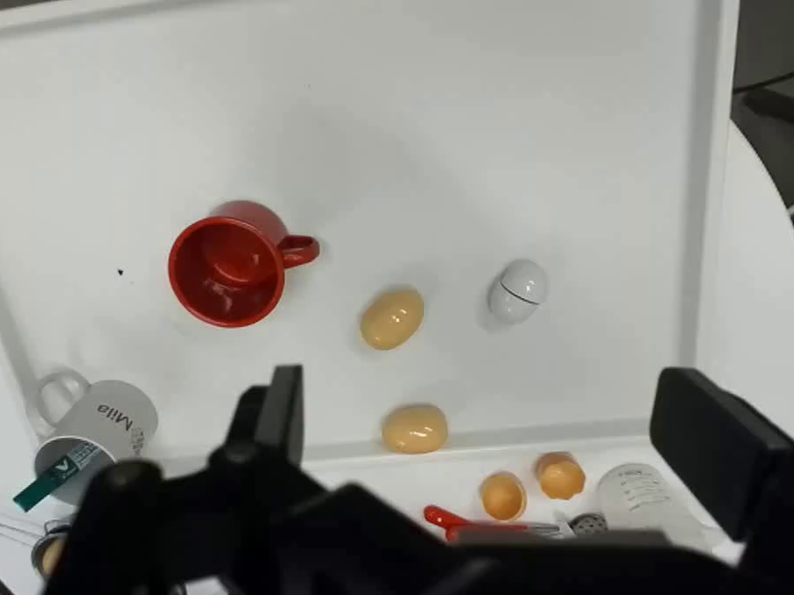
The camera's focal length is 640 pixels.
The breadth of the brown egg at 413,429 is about 63 millimetres.
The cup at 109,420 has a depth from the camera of 600 millimetres.
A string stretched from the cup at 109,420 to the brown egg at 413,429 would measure 285 millimetres.
